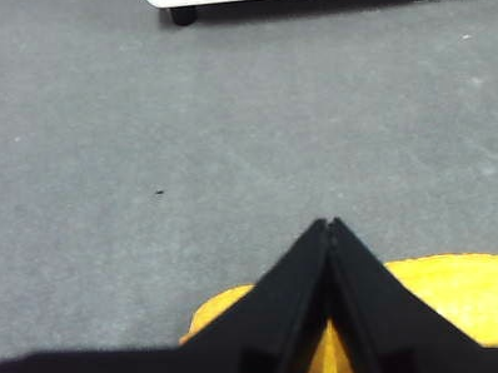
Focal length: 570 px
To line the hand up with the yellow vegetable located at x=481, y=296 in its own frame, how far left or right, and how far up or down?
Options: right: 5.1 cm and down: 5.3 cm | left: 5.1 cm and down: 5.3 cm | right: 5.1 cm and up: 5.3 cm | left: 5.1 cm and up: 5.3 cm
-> right: 5.1 cm and down: 5.3 cm
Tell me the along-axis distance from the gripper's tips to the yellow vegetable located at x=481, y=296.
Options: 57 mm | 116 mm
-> 57 mm
